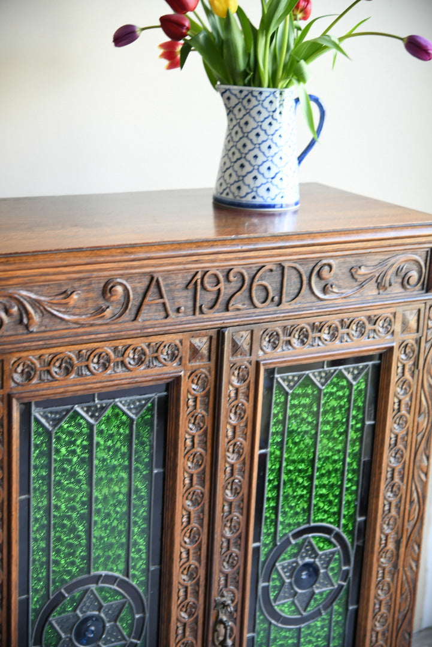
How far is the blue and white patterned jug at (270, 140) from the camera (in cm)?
142.6
